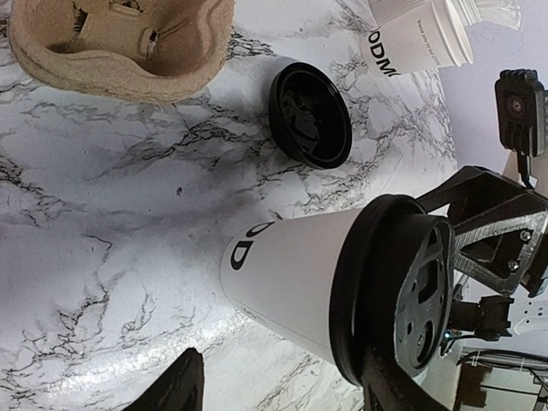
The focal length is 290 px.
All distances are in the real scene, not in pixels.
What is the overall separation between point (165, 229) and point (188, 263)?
2.5cm

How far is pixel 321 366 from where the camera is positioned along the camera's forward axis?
24.2 cm

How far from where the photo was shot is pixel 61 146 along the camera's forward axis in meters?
0.118

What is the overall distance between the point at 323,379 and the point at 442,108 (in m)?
0.588

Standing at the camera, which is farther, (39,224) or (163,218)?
(163,218)

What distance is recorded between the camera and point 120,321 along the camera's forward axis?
5.32 inches

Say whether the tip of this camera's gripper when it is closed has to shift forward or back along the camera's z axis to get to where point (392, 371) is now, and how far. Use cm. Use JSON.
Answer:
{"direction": "back", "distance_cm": 2.2}

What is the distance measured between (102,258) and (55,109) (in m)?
0.084

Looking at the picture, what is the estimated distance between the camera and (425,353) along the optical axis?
11.0 centimetres

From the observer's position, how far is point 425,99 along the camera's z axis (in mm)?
471

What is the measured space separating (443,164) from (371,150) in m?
0.300

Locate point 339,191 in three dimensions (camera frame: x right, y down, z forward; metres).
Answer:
(0.056, -0.019, 0.265)

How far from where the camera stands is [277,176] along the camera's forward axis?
0.216 meters

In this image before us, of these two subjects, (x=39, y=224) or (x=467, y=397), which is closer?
(x=39, y=224)

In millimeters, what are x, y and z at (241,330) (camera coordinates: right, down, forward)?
(-26, 83, 188)

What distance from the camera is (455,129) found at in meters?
0.616

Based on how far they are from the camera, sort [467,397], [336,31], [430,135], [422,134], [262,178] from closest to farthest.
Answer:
[262,178] < [336,31] < [422,134] < [430,135] < [467,397]

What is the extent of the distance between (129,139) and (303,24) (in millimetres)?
208

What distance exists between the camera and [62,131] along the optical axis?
118 mm

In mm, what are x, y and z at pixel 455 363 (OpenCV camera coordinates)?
(490, 422, 624)

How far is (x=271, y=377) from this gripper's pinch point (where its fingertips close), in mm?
135

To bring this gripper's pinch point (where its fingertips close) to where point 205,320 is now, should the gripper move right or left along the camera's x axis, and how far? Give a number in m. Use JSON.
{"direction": "left", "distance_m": 0.048}

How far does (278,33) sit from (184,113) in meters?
0.126

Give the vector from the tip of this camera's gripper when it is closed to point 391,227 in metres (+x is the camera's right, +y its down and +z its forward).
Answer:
(0.040, -0.047, 0.008)

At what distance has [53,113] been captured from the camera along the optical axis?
4.49 inches

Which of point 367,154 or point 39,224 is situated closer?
point 39,224

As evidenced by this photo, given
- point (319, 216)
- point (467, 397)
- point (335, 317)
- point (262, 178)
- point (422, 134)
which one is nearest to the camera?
point (335, 317)
